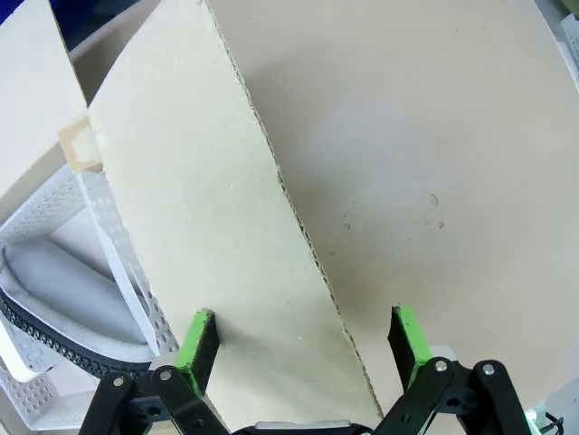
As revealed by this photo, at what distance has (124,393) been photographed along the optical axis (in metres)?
0.082

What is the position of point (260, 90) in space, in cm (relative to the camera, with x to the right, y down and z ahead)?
(-2.6, -11.4, 26.3)

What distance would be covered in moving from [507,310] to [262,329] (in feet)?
0.850

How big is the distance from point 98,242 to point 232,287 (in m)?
0.241

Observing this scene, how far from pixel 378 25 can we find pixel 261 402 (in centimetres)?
29.3

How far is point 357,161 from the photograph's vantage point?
0.260 metres

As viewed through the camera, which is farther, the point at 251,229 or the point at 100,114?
the point at 100,114

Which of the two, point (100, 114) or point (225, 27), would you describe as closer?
point (100, 114)

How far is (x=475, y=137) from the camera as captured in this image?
246 mm

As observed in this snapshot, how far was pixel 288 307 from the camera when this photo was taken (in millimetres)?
111

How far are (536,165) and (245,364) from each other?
0.964 ft

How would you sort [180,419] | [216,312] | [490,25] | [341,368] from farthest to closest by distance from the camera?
[490,25], [216,312], [341,368], [180,419]

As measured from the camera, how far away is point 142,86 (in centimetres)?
12.1

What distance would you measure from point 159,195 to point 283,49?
192mm

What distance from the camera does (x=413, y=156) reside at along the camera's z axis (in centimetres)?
25.5

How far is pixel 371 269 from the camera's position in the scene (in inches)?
10.56

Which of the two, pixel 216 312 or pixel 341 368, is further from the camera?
pixel 216 312

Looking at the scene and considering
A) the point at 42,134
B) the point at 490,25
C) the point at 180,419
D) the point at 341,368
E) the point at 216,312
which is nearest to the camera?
the point at 180,419

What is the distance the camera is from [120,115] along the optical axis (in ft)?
0.448

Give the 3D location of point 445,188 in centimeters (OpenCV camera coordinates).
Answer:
(13.0, -2.9, 25.4)

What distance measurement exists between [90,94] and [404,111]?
31.0 cm

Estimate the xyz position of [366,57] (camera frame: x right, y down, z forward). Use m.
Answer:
(0.065, -0.141, 0.250)

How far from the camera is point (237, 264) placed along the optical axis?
119mm
